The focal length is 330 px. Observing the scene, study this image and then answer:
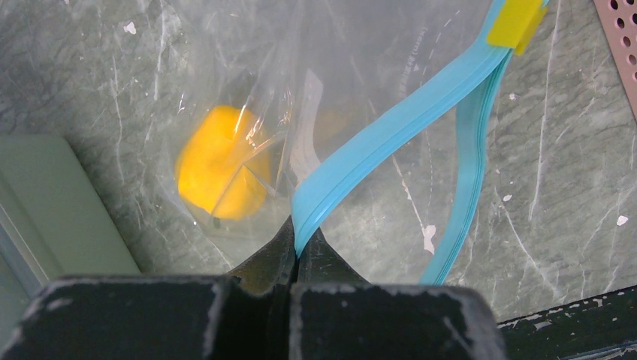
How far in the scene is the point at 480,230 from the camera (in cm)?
32.2

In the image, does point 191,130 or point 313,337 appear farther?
point 191,130

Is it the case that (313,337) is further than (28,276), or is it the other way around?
(28,276)

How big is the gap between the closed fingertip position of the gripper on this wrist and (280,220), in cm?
19.9

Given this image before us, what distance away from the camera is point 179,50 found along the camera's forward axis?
1.017ft

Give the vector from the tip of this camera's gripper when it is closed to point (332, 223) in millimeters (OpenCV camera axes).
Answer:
(21, 25, 189)

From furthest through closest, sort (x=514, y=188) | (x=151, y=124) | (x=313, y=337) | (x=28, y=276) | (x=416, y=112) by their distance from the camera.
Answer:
(x=151, y=124), (x=514, y=188), (x=28, y=276), (x=416, y=112), (x=313, y=337)

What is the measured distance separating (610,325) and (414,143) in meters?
0.280

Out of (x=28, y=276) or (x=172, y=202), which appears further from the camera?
(x=172, y=202)

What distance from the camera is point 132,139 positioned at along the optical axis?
340 mm

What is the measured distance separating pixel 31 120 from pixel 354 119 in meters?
0.347

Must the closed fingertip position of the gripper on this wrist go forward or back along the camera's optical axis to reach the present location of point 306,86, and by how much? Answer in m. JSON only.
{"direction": "forward", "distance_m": 0.156}

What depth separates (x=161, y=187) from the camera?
0.351 meters

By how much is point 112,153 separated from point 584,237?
1.607 feet

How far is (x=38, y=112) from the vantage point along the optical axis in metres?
0.345

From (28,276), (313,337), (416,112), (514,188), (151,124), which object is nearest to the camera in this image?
(313,337)

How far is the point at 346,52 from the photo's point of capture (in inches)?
11.53

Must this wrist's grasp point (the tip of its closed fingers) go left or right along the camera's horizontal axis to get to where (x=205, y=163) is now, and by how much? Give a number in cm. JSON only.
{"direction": "left", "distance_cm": 9.8}

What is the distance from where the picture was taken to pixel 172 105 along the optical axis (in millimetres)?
326

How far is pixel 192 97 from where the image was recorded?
32.1 cm

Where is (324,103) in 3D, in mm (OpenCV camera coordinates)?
(7, -74, 307)

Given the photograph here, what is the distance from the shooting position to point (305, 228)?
10.1 centimetres

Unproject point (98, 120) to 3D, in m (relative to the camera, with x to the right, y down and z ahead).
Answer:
(-0.232, -0.065, 0.339)

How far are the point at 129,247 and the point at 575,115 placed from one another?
0.478m

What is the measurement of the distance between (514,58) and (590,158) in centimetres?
11.7

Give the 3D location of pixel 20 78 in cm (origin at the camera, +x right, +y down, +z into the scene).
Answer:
(-31.2, -10.9, 33.7)

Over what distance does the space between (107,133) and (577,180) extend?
0.470 meters
